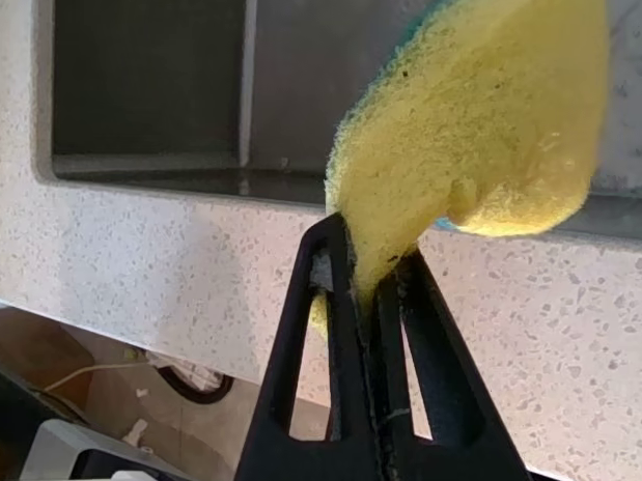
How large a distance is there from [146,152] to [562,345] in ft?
1.286

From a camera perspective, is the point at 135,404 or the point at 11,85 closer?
the point at 11,85

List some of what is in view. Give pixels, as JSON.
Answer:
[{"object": "yellow sponge", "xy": [477, 101]}]

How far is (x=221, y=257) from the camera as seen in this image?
395mm

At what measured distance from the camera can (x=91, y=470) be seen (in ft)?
1.613

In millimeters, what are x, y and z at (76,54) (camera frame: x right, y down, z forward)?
(-188, -142, 505)

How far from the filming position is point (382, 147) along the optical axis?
4.74 inches

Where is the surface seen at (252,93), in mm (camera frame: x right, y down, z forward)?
(-67, -141, 643)

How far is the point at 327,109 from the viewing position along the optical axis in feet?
1.976

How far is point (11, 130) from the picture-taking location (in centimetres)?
50.3

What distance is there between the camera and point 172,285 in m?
0.416

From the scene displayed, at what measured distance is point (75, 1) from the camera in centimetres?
50.1

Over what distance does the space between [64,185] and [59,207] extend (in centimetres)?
1.8

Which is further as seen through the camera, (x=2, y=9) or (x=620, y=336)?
(x=2, y=9)

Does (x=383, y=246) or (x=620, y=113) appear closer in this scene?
(x=383, y=246)

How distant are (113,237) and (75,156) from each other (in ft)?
0.357

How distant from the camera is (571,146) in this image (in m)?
0.130

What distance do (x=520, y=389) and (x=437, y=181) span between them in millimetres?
210
